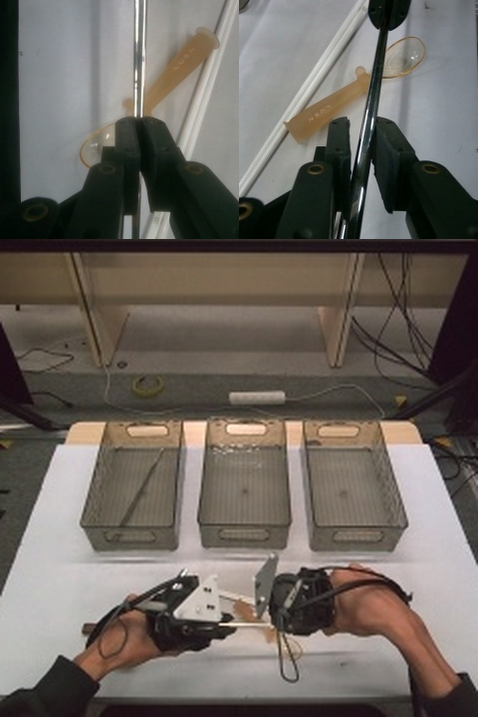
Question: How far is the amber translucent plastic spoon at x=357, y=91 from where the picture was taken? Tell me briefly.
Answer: It's 17.6 cm away.

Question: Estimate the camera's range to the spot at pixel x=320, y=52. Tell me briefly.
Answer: Depth: 20.4 cm.

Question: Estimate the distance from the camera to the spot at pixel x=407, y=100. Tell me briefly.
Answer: I'd say 17.9 cm.

